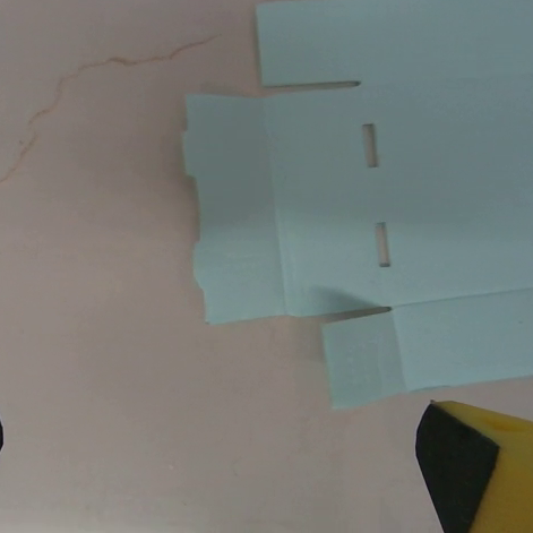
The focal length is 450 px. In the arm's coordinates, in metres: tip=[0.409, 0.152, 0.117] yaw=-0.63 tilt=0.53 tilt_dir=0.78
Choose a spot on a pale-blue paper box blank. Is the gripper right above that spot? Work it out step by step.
Pale-blue paper box blank: pixel (409, 205)
Where the gripper would land: (186, 352)
Error right in the picture ≈ 0.100 m
Error up in the picture ≈ 0.066 m
Picture right, in the arm's axes = (cos(yaw), sin(yaw)) = (cos(-0.63), sin(-0.63)) = (0.808, -0.589)
Picture up, in the arm's axes = (-sin(yaw), cos(yaw)) = (0.589, 0.808)
Move = error right × picture right + error up × picture up = 0.100 × (0.808, -0.589) + 0.066 × (0.589, 0.808) = (0.120, -0.006) m
New position = tip + move = (0.409, 0.152) + (0.120, -0.006) = (0.529, 0.146) m
Distance to move = √(0.120² + (-0.006)²) = 0.120 m
Lined up (within 0.02 m)? 0.120 ≥ 0.02, so no
